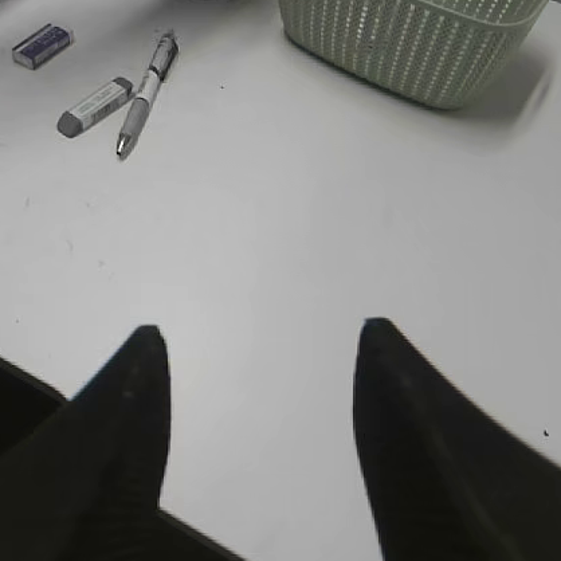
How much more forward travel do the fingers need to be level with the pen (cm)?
44.0 centimeters.
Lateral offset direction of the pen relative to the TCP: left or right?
Left.
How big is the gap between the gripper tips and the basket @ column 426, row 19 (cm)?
39.3 centimeters.
